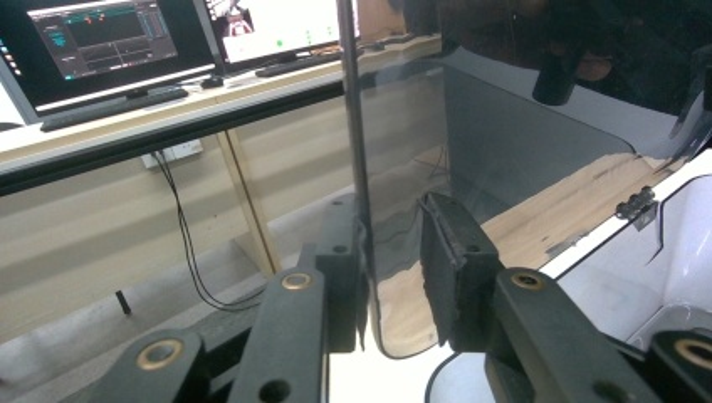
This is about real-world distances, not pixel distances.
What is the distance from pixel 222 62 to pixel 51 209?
77.0 centimetres

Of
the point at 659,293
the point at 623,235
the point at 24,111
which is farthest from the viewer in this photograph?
the point at 24,111

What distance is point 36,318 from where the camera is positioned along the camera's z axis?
3.422 ft

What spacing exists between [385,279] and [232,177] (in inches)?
47.95

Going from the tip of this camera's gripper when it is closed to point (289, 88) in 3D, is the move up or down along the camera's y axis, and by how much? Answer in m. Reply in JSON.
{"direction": "up", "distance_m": 0.335}

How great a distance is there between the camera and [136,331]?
1.331 m

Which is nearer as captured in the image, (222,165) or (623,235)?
(623,235)

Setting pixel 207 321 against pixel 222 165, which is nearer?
pixel 222 165

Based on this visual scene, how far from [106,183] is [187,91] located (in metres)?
0.418

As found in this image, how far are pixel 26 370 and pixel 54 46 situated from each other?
110.2 cm

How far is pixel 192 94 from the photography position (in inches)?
48.94

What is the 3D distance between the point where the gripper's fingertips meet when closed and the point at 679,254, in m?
0.224

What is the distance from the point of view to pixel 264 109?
878mm

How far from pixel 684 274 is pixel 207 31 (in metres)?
1.518

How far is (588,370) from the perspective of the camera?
0.168 feet

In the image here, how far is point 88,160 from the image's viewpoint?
71.4cm

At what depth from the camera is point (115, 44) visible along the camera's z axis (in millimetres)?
1235

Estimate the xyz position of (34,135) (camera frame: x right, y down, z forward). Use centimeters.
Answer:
(-92.1, -19.1, 103.4)

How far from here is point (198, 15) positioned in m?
1.321

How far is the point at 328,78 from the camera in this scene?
1026mm

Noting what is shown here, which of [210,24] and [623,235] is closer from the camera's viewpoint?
[623,235]

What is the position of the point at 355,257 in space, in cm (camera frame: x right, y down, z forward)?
(0.0, 1.2, 8.0)

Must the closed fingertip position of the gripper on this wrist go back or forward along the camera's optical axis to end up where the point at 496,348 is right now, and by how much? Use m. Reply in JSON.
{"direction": "back", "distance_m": 0.038}

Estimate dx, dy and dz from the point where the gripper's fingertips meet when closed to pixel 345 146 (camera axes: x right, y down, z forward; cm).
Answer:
(-5.6, -22.9, 135.8)

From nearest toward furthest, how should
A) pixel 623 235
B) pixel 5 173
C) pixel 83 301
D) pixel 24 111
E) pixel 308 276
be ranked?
pixel 308 276, pixel 623 235, pixel 5 173, pixel 83 301, pixel 24 111

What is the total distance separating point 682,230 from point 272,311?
26.2 cm

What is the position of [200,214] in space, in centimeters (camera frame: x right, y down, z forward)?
(-52.1, 4.0, 121.6)
